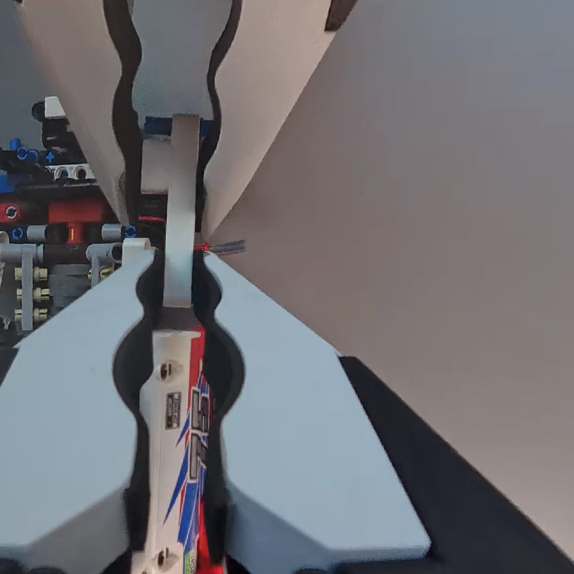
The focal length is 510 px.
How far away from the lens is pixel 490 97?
0.204 meters

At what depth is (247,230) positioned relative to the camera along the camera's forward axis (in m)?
0.210

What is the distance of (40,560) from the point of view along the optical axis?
56 mm

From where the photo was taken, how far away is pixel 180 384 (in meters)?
0.158

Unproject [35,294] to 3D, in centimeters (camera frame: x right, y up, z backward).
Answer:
(-9.8, -0.3, -18.0)

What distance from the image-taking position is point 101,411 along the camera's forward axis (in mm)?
77

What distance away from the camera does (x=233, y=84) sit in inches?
4.62

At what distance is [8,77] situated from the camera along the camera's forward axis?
0.705ft

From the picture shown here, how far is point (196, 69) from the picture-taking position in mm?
210

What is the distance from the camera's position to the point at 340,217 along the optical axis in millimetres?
208

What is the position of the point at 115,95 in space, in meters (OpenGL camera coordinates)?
(-0.042, 0.045, -0.116)
